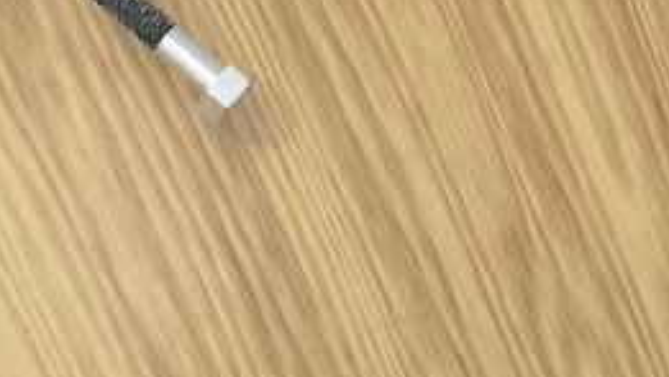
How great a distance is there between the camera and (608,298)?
214 mm

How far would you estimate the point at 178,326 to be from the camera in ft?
0.643

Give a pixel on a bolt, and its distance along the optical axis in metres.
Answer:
(170,42), 0.188 metres

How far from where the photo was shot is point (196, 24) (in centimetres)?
19.9

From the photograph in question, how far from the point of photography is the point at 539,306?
0.211 m

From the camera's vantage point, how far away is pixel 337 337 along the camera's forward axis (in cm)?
20.2

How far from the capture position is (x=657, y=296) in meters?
0.217
